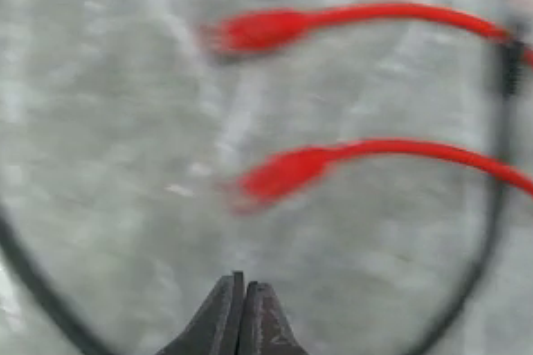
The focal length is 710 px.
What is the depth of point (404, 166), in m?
0.29
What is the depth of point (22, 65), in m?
0.25
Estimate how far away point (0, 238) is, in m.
0.24
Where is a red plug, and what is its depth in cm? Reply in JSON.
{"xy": [256, 29], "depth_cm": 27.3}
